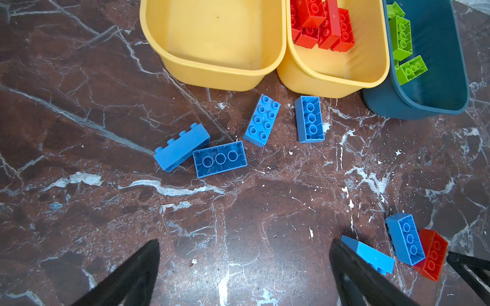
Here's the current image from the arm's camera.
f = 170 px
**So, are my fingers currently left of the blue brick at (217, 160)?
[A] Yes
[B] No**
[B]

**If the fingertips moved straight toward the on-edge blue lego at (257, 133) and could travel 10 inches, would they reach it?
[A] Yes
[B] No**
[A]

